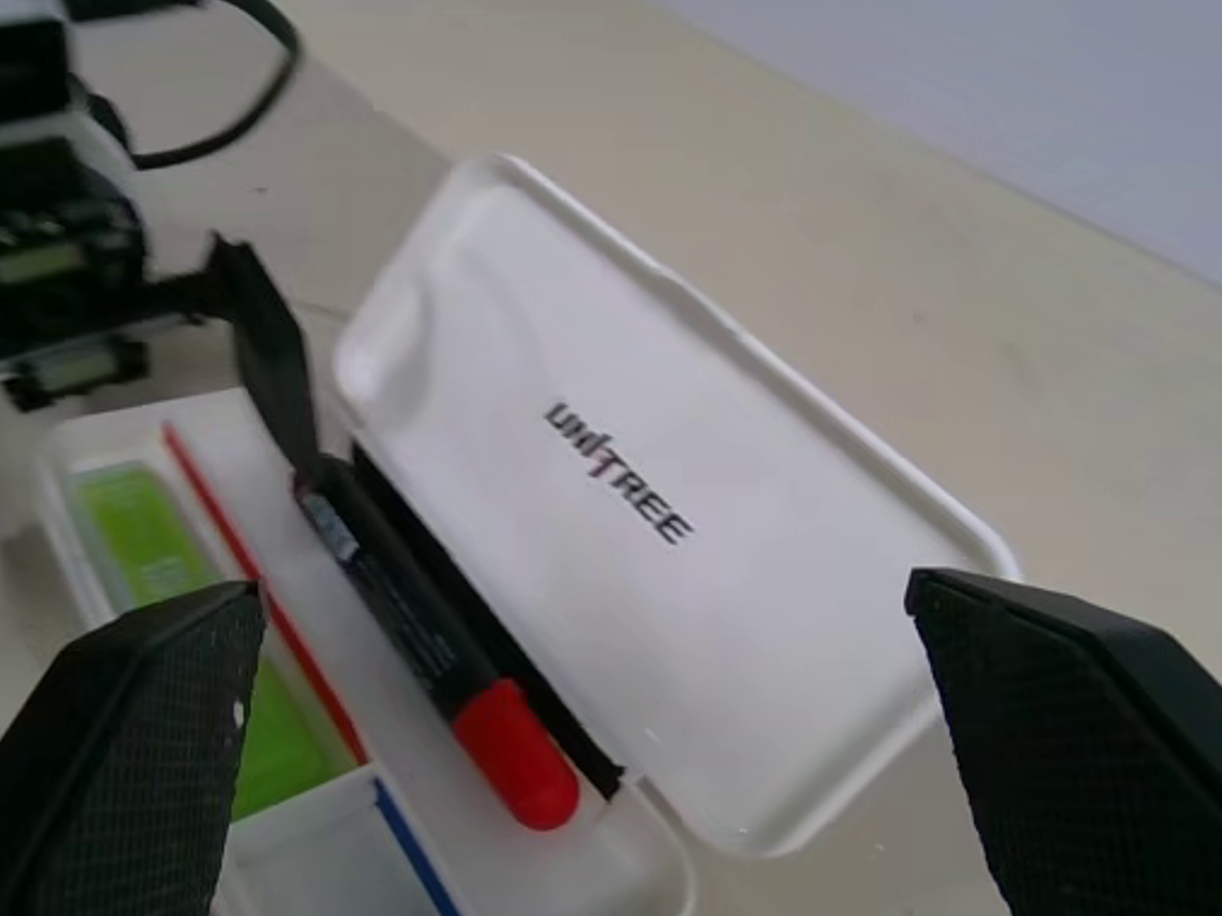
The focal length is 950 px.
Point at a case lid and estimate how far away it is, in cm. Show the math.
Location: (685, 533)
Edge pixels: (529, 650), (767, 356)
Apparent size = sqrt((767 - 529)**2 + (650 - 356)**2) = 378 px
True size ~ 8.3 cm
Depth = focal length * true size / apparent size = 950 * 8.3 / 378 = 20.9 cm
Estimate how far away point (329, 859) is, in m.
0.184
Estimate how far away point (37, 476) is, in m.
0.226
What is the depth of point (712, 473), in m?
0.194
